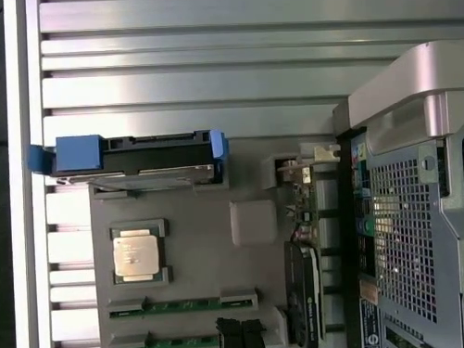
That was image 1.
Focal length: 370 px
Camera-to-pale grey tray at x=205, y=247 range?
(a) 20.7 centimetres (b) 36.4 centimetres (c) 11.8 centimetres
b
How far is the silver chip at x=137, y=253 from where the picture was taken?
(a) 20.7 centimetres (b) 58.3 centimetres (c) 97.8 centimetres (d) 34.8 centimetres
d
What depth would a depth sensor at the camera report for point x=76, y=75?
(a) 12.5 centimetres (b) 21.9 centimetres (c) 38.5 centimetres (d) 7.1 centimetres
c
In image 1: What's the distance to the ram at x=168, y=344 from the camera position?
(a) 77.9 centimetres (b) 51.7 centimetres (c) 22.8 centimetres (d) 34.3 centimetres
d
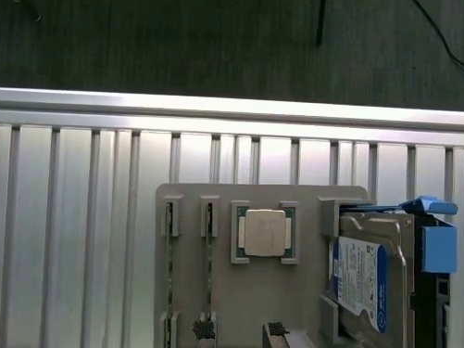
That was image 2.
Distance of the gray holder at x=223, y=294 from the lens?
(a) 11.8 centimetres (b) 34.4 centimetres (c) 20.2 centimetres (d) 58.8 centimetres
b
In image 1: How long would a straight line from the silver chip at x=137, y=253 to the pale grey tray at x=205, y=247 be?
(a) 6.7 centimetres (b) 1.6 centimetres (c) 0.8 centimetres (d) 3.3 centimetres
a
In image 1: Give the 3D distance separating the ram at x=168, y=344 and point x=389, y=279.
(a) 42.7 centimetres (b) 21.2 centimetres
b
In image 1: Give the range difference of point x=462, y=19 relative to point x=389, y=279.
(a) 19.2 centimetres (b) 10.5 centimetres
b
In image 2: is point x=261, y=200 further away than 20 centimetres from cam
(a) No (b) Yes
b
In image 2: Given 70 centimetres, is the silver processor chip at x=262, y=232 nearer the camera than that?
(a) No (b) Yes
b
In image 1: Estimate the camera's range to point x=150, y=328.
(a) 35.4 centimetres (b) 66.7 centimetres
a
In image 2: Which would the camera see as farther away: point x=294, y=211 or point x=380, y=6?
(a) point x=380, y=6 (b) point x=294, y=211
a
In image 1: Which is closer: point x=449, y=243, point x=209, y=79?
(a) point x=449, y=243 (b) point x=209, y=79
a
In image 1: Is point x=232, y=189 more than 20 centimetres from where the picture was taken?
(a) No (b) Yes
b
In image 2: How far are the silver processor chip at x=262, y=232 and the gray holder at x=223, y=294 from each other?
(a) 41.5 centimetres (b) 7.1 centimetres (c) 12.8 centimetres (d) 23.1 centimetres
b
